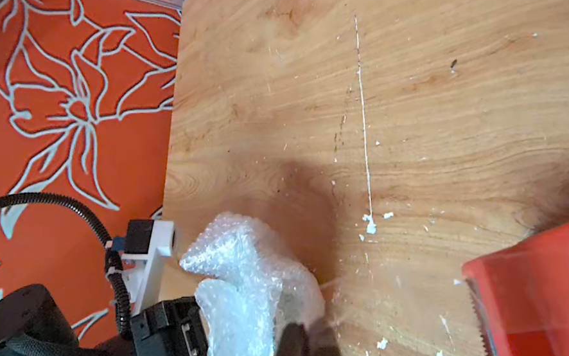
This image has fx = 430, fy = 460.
What is the depth value of the spot at pixel (x=359, y=58)?
A. 18 centimeters
B. 37 centimeters
C. 9 centimeters
D. 76 centimeters
B.

What is the depth value of the spot at pixel (x=266, y=40)?
A. 75 centimeters
B. 53 centimeters
C. 108 centimeters
D. 155 centimeters
B.

What is the depth value of the spot at pixel (x=148, y=115)?
A. 204 centimeters
B. 133 centimeters
C. 87 centimeters
C.

What is the depth value of the spot at pixel (x=426, y=161)?
A. 20 centimeters
B. 71 centimeters
C. 46 centimeters
D. 30 centimeters
D.

What is the depth value of the spot at pixel (x=36, y=248)?
A. 144 centimeters
B. 78 centimeters
B.

What is the depth value of the spot at pixel (x=373, y=282)?
A. 15 centimeters
B. 23 centimeters
C. 35 centimeters
D. 10 centimeters
C.

what depth is the spot at pixel (x=200, y=31) at
A. 46 centimeters
B. 75 centimeters
B.

Give an estimate of the distance between the spot at pixel (x=373, y=282) and the spot at pixel (x=266, y=40).
A. 52 centimeters
B. 31 centimeters
B.

